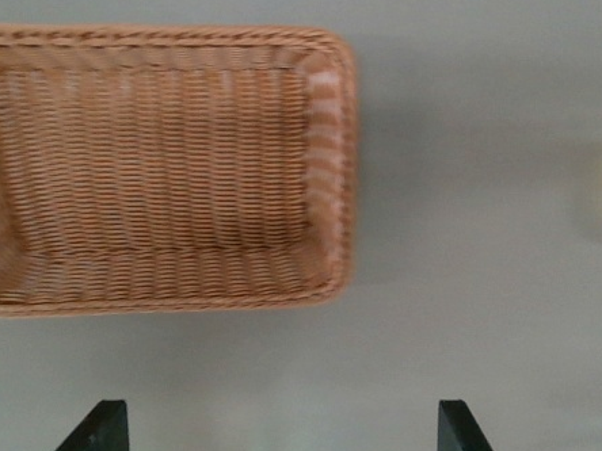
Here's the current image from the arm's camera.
Input: What's the z-distance of the spot at pixel (86, 92) from the camera (inches)? Round it.
Output: Its depth is about 18 in.
Input: If I'm looking through this camera, how far away is the spot at pixel (488, 142) (inches)? Round it.
Output: Looks like 20 in.
Input: Compute the depth of the spot at pixel (159, 211) in camera coordinates. (Unit: inches) Round it.
Output: About 20 in from the camera.
Input: From the viewpoint of this shot, is the spot at pixel (277, 72) under 10 in away? Return a boolean.
Output: false
Input: If you measured from the camera, would the spot at pixel (75, 48) or the spot at pixel (107, 148) be closer?
Output: That would be the spot at pixel (75, 48).
Input: Say the depth of the spot at pixel (576, 203). (Unit: inches) Round it.
Output: The depth is 21 in.
